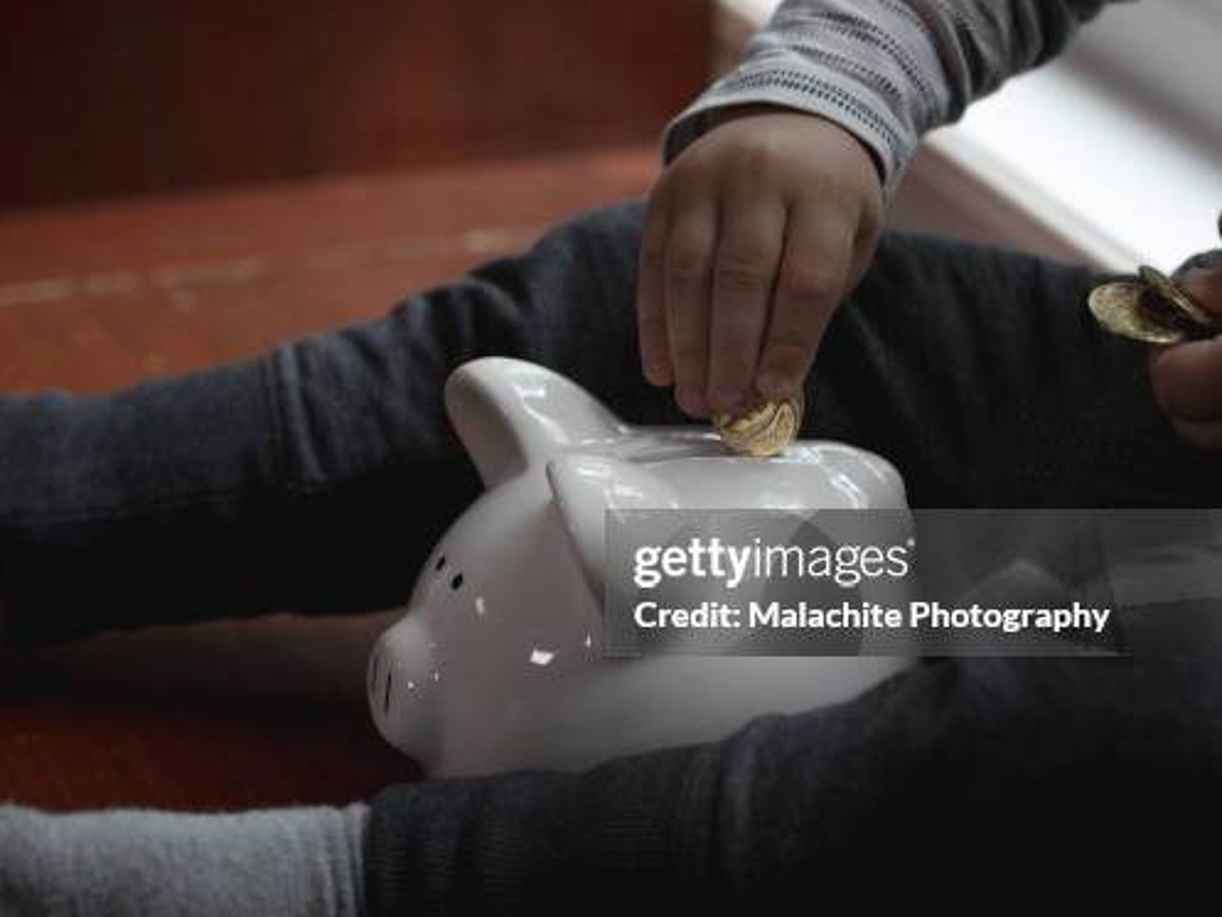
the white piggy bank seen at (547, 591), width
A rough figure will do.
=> ~11 cm
